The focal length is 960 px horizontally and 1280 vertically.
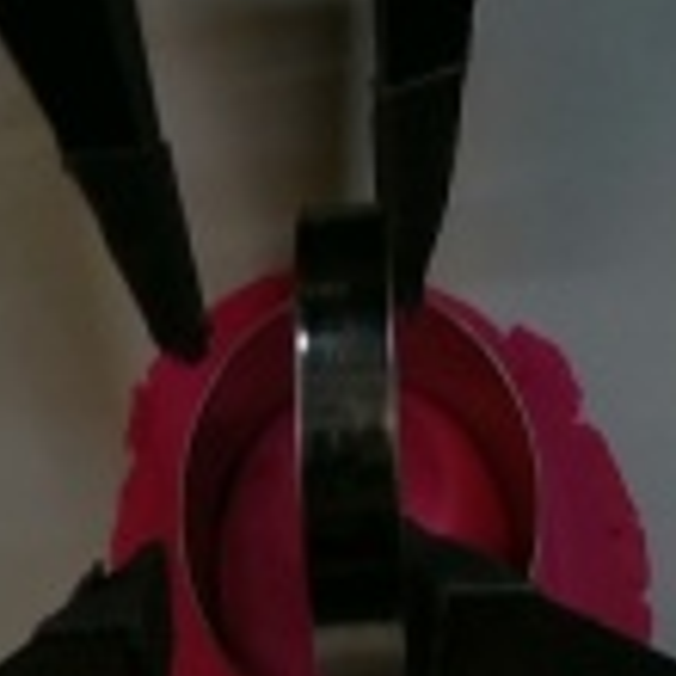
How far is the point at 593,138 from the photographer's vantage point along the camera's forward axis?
0.211 meters

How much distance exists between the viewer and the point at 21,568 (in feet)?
0.610

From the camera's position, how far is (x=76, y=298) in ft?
0.675

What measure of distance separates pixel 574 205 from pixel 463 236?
23 mm

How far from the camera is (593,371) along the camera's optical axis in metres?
0.194

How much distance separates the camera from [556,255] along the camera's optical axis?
0.665 feet

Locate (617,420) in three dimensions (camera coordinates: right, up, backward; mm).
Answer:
(53, -12, -190)

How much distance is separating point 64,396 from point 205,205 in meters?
0.044

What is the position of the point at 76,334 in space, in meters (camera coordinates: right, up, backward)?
(-0.056, 0.001, -0.203)

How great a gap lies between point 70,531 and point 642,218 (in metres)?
0.125

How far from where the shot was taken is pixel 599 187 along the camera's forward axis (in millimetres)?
207

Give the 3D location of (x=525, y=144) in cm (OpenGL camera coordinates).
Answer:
(3.8, 3.0, -21.2)

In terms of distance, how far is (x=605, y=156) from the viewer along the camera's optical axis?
0.210m

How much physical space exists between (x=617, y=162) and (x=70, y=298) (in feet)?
0.382

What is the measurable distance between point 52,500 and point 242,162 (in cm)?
6.9

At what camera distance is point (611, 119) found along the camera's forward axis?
212 millimetres

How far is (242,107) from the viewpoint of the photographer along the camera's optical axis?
219mm

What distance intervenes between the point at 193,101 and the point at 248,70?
0.013 meters
